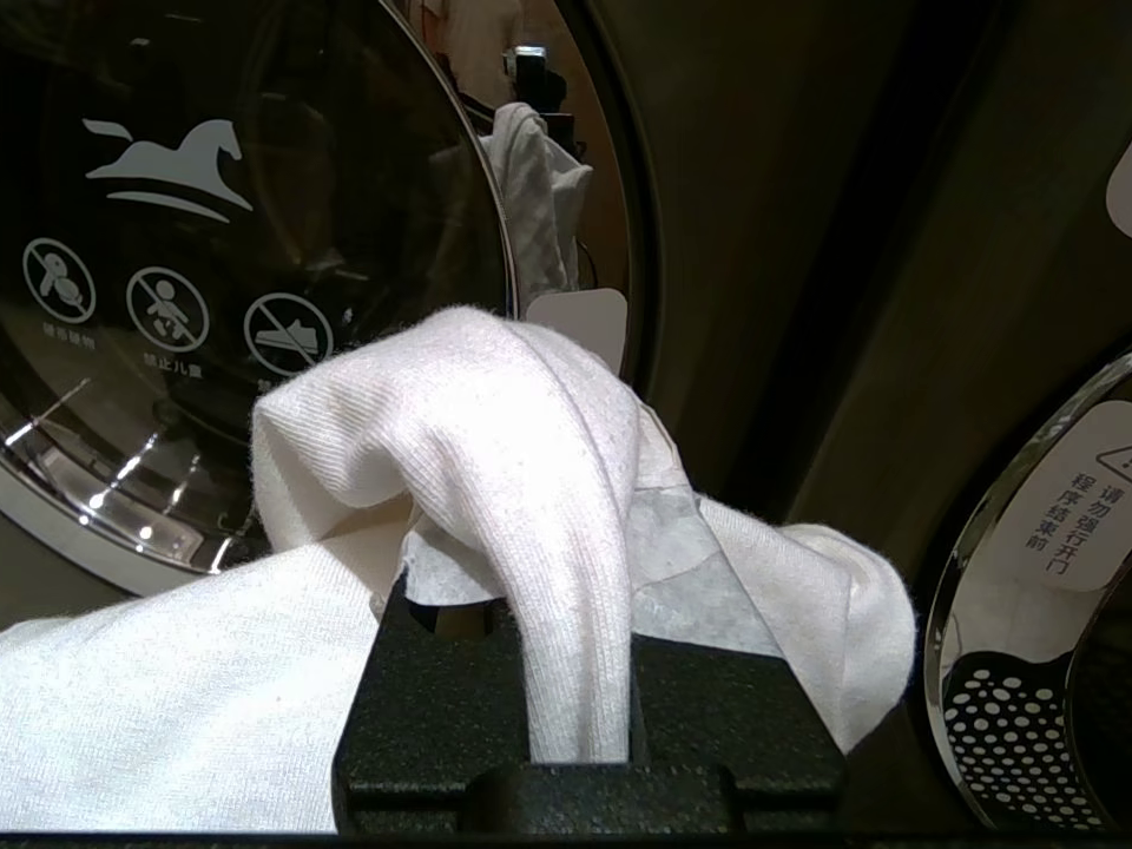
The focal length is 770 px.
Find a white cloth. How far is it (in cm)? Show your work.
Pixel: (539, 175)
Opposite edges: (524, 103), (568, 290)
Size in pixels = √((568 − 524)² + (290 − 103)²) = 192 px
Actual size ≈ 8.8 cm
Distance = focal length × actual size ÷ size in pixels = 770 × 8.8 ÷ 192 = 35.3 cm
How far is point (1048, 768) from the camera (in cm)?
42.0
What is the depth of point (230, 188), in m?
0.40
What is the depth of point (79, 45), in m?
0.38
